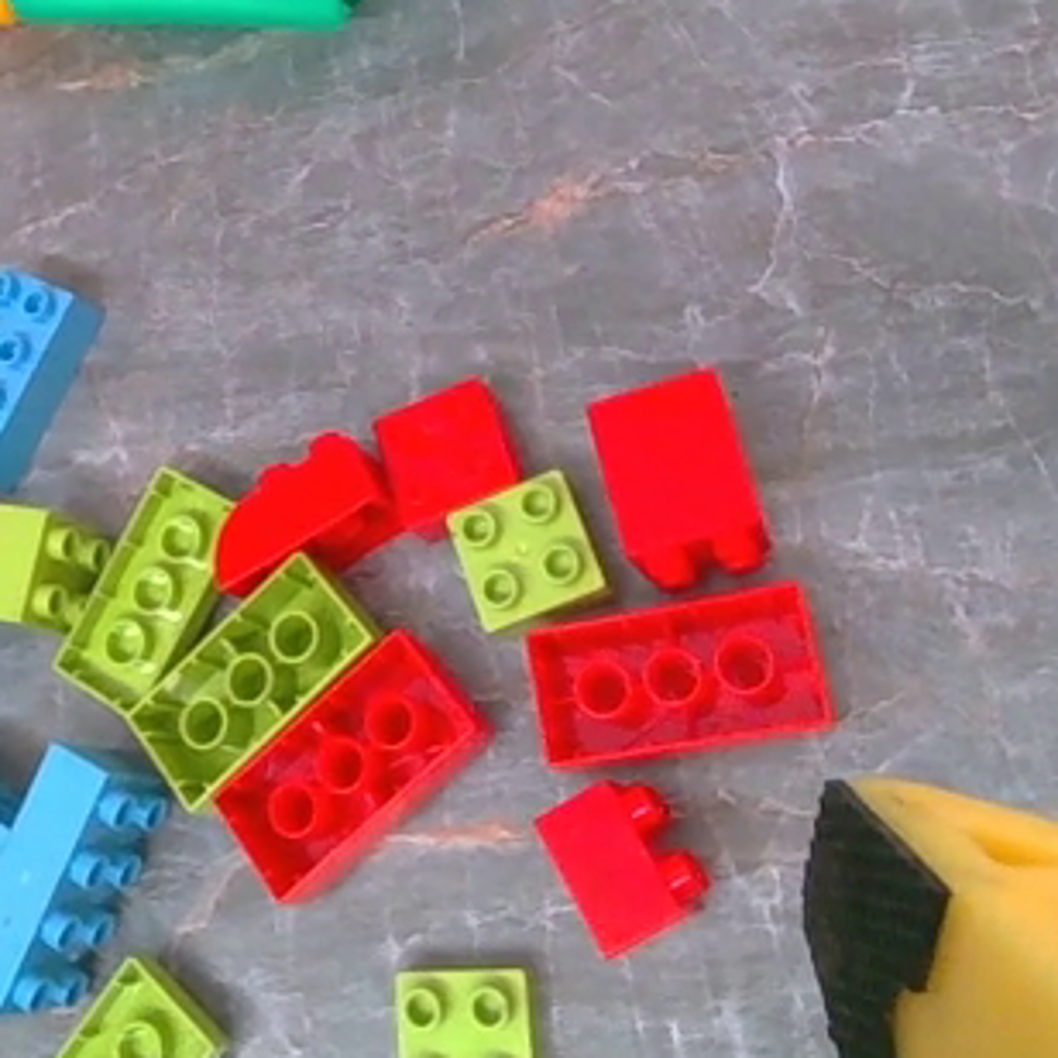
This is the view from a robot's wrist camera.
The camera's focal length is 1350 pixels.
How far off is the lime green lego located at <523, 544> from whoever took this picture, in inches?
12.9 in
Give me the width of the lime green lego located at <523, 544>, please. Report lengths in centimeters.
3.2 cm
